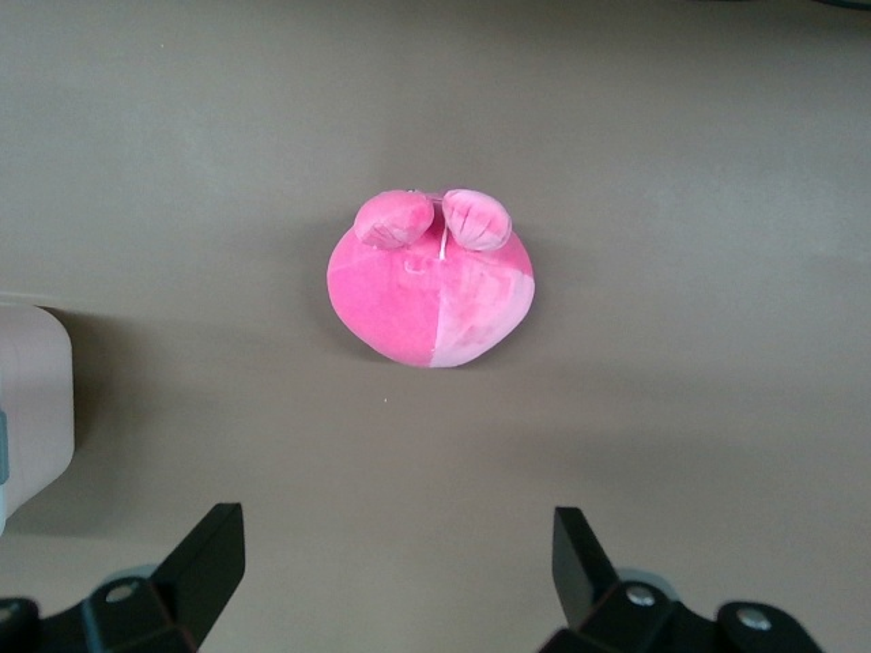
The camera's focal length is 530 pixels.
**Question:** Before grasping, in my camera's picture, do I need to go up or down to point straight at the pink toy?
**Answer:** up

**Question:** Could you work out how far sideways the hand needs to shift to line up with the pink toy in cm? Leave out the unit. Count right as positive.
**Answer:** 0.7

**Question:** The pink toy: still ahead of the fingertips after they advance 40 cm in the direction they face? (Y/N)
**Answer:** N

